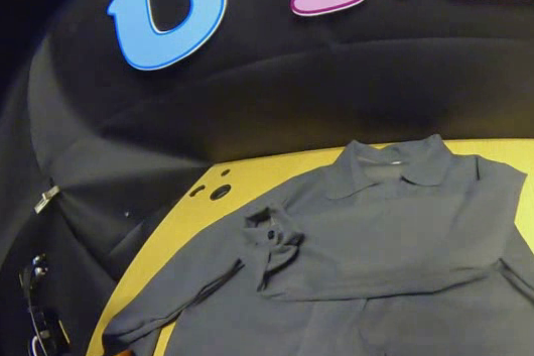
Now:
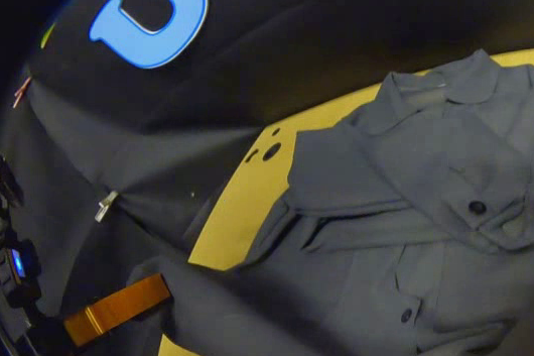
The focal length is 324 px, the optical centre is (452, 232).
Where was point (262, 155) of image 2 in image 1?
[209, 193]
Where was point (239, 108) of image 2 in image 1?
[197, 139]
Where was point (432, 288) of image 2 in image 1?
[392, 342]
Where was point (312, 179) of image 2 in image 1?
[273, 230]
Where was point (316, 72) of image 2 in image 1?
[283, 123]
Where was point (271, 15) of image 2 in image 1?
[266, 57]
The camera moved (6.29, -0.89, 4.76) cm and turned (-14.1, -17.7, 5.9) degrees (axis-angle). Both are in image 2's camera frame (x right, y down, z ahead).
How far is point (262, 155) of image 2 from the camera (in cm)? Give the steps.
In image 1: (209, 193)
Lens distortion: too large to triangulate
Estimated depth ≈ 60.3 cm
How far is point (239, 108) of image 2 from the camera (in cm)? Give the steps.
In image 1: (197, 139)
Lens distortion: too large to triangulate
Estimated depth ≈ 56.2 cm
